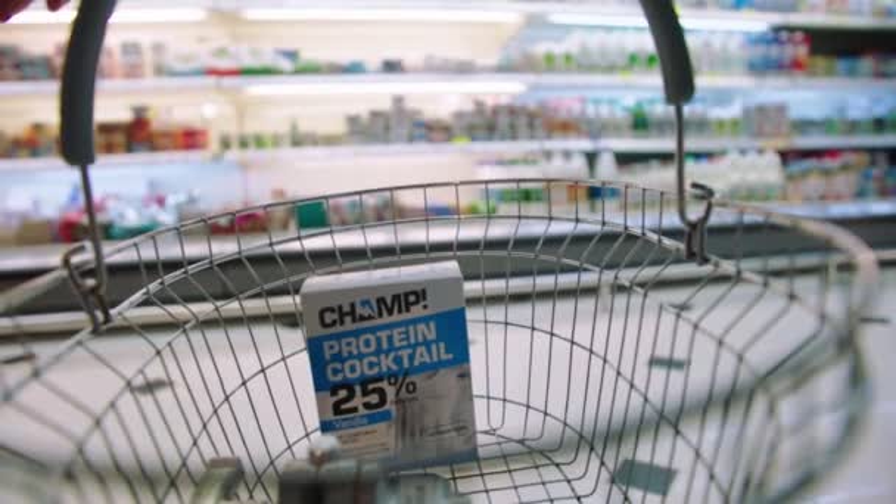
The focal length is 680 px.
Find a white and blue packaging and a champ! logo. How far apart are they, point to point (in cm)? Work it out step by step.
White and blue packaging: at (392, 363), depth ≈ 57.2 cm
Champ! logo: at (372, 308), depth ≈ 56.8 cm
Gap across the image ≈ 4.9 cm
Depth gap = 57.2 − 56.8 = 0.4 cm
Straight-line distance = √(gap across the image² + depth gap²) = √(4.9² + 0.4²) = 4.9 cm
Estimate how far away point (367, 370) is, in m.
0.57
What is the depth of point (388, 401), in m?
0.57
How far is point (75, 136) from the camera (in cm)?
52.2
